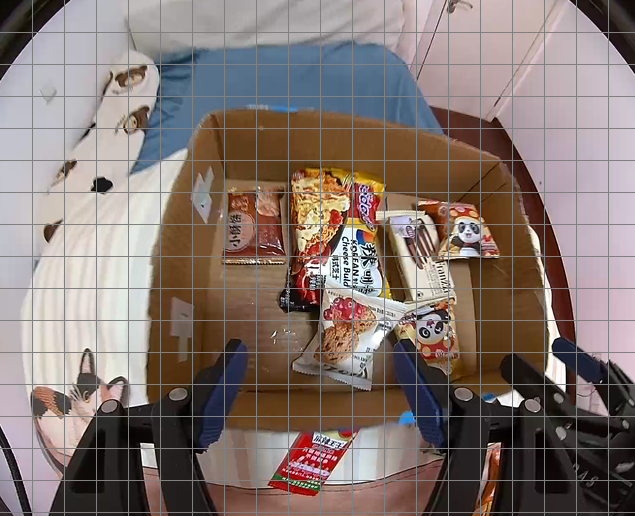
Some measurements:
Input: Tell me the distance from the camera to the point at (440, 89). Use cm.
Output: 164.3 cm
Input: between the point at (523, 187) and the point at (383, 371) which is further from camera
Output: the point at (523, 187)
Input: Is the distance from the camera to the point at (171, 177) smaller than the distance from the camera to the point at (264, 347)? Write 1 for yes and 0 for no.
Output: 0
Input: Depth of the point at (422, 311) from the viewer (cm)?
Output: 24.8 cm
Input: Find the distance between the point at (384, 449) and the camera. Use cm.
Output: 22.3 cm
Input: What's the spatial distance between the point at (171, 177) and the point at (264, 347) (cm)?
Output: 27.0 cm
